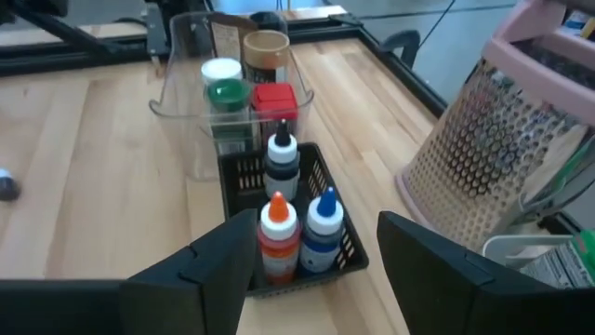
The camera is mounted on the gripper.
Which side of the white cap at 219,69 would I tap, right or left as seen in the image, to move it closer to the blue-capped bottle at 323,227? Left
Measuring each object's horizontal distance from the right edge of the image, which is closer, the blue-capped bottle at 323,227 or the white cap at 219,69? The blue-capped bottle
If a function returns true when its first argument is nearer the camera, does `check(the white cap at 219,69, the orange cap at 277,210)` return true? No
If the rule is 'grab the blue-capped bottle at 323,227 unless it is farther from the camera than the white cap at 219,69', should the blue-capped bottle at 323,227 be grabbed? Yes
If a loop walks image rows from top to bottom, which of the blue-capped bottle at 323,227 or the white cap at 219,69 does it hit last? The blue-capped bottle
